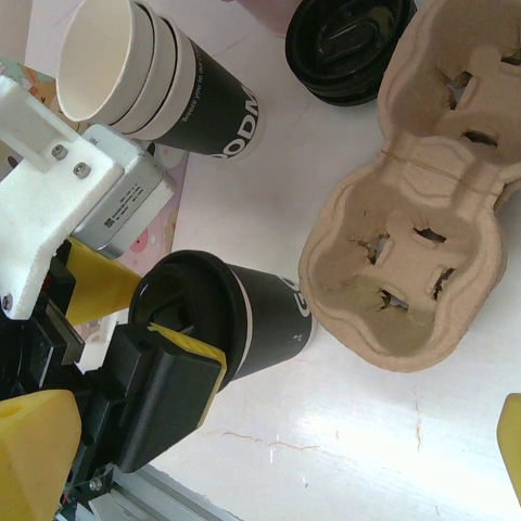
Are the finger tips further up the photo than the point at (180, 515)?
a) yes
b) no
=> a
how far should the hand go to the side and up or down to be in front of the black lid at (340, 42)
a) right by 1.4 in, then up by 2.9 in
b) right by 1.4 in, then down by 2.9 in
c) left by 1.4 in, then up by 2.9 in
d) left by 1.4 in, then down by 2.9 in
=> a
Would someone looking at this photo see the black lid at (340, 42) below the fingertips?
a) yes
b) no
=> b
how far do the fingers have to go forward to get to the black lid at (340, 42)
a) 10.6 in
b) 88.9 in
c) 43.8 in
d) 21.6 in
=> a
